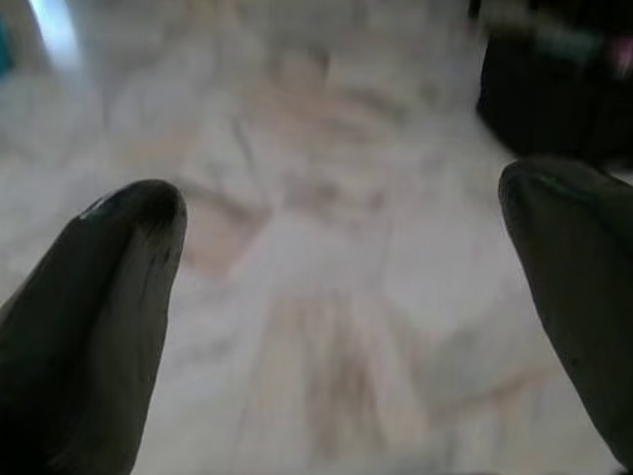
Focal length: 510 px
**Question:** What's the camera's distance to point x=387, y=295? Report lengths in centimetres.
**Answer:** 102.5 cm.

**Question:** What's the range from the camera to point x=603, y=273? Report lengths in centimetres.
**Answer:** 7.3 cm.

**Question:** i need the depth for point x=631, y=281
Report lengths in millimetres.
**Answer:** 69 mm.

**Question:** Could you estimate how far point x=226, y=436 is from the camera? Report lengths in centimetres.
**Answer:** 82.5 cm.

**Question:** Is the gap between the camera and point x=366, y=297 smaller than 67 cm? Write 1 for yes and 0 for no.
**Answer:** 0

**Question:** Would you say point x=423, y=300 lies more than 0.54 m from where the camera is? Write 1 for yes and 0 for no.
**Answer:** 1

